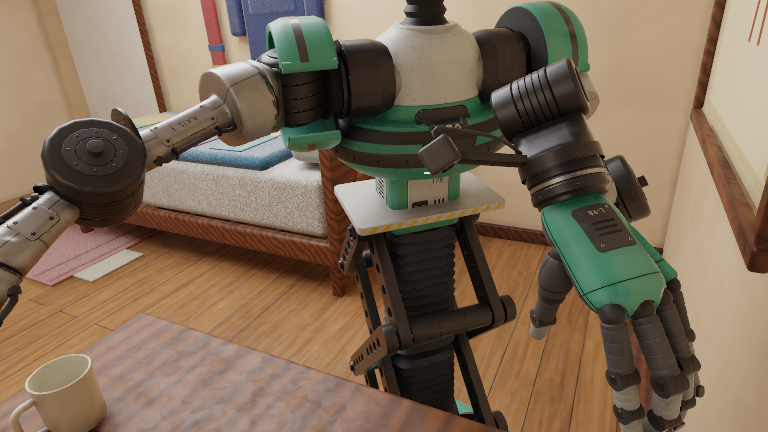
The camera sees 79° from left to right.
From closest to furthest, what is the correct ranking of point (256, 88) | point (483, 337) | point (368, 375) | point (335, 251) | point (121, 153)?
point (121, 153)
point (256, 88)
point (368, 375)
point (483, 337)
point (335, 251)

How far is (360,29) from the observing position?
8.941 feet

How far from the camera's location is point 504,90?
389mm

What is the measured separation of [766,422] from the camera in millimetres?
777

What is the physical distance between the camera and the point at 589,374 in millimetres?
1771

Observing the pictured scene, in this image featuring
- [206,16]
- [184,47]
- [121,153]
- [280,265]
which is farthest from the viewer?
[184,47]

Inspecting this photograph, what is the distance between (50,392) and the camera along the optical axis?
663mm

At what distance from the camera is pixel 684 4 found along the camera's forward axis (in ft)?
6.63

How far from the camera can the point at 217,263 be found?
107.45 inches

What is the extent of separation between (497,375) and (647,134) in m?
1.40

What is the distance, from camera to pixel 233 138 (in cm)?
63.4

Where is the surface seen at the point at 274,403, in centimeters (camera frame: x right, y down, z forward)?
(-17.4, 29.8, 74.7)

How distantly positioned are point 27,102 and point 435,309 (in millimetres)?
4477

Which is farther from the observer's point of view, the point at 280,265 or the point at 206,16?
the point at 206,16

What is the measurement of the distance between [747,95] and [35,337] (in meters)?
2.80

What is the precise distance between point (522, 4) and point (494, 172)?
6.497 feet

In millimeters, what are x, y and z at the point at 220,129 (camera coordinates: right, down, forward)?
(-208, -110, 597)

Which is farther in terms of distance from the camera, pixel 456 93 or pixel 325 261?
pixel 325 261

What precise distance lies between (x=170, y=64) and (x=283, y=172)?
192.5cm

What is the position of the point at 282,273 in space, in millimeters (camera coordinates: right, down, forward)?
(-558, 316, 2583)

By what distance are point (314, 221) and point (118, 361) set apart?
4.565 ft

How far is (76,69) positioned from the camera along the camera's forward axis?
13.162ft

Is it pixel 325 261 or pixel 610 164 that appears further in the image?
pixel 325 261
